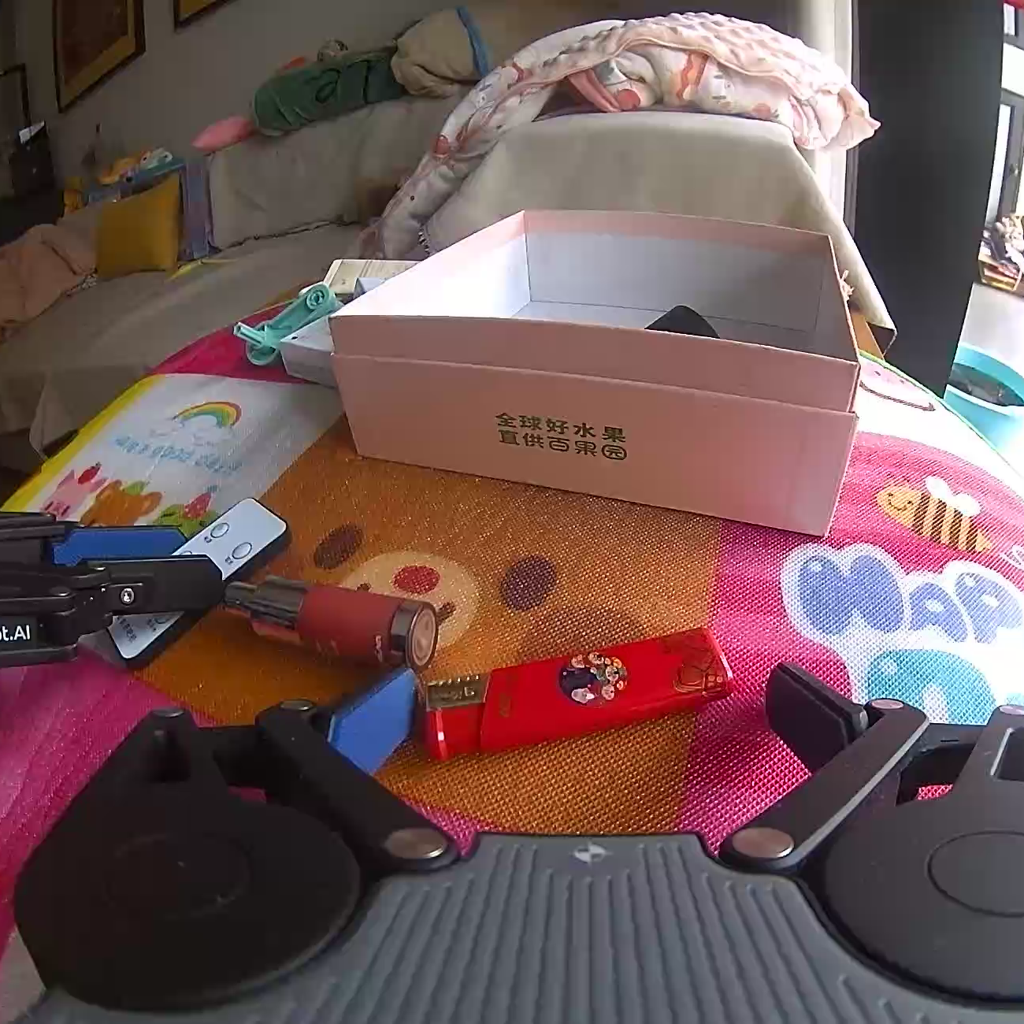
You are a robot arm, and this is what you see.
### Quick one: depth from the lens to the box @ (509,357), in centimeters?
19 centimeters

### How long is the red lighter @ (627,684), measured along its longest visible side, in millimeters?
81 millimeters

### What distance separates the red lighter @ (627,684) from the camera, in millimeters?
148 millimeters

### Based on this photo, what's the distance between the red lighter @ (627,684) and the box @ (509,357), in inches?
4 inches

